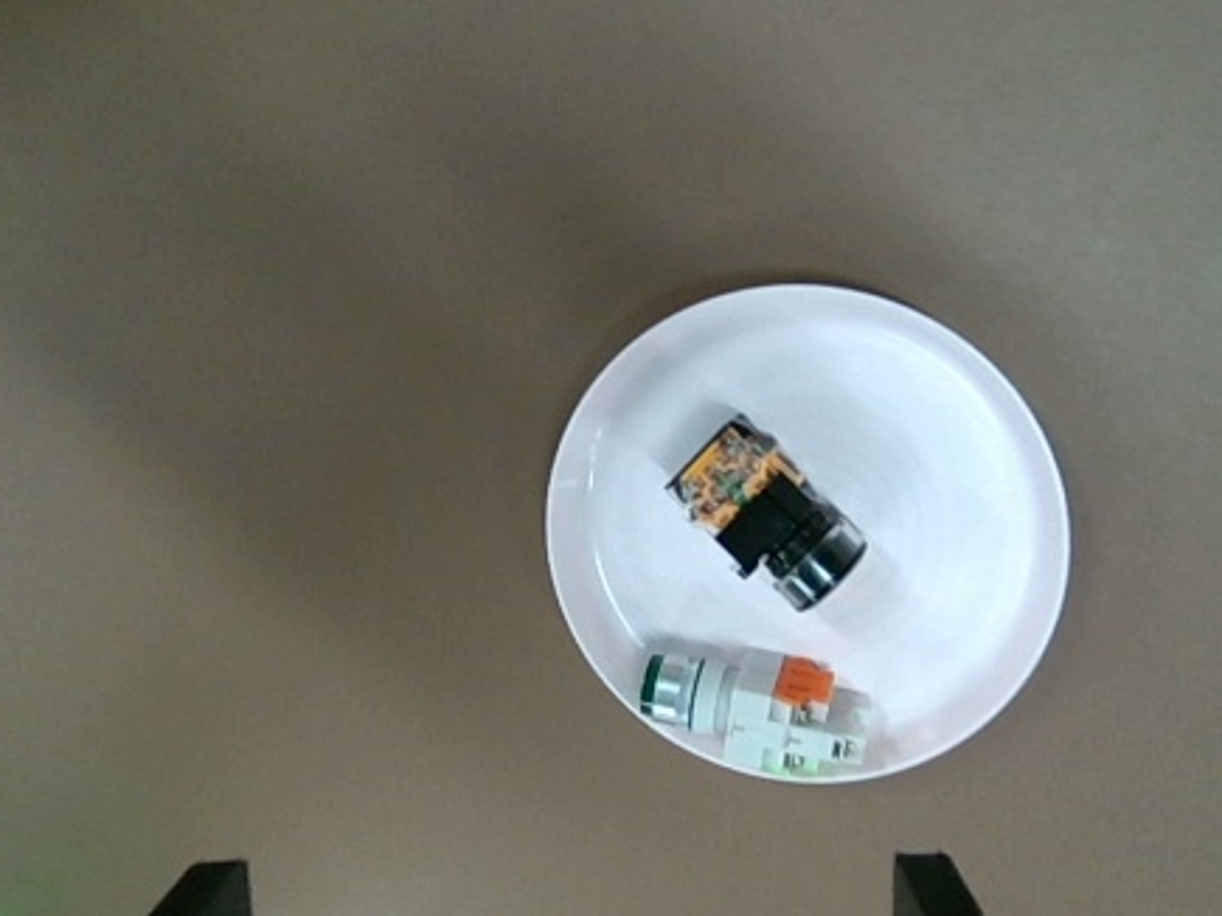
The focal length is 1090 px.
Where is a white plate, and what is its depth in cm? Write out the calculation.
Location: (891, 411)
Edge pixels: (562, 435), (1056, 615)
Size in pixels = sqrt((1056 - 562)^2 + (615 - 435)^2) = 526 px
Real size ≈ 18.5 cm
Depth = focal length * real size / size in pixels = 1090 * 18.5 / 526 = 38.3 cm
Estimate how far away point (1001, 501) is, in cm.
37.4
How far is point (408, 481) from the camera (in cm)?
43.4
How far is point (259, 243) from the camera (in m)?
0.423
